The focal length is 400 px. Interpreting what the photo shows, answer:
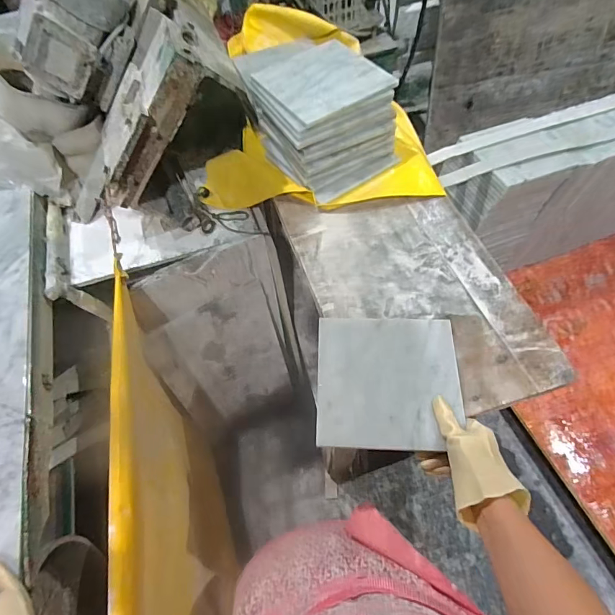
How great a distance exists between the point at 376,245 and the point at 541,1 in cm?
125.9

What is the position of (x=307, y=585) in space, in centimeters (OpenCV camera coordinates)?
(0.0, 40.5, 55.4)

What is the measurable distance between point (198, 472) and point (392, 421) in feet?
2.312

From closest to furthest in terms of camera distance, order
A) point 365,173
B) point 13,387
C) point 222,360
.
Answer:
point 13,387
point 365,173
point 222,360

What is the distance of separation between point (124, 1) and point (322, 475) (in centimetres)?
125.1

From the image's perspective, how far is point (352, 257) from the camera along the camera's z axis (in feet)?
2.380

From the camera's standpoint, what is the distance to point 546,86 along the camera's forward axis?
1582mm

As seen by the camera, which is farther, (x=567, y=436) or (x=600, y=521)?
(x=567, y=436)

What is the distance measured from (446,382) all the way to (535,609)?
0.927 feet

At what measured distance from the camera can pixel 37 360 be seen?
0.655 metres

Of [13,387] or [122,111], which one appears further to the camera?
[122,111]

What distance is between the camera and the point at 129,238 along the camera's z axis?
2.867 ft

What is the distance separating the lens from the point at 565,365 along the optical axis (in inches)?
23.07

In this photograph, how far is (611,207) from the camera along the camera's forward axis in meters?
1.257

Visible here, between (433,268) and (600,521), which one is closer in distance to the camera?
(433,268)

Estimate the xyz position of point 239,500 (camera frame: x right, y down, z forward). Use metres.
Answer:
(-0.215, 0.613, 1.218)

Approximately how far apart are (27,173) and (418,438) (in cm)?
94.2

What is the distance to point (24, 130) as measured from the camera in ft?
2.711

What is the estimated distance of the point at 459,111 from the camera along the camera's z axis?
1617mm

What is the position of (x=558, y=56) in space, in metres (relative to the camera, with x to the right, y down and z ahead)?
(0.863, -0.858, 1.512)

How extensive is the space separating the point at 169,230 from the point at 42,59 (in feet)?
1.156

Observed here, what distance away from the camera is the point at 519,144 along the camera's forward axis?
3.471ft

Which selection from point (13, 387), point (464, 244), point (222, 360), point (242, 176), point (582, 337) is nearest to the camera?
point (13, 387)
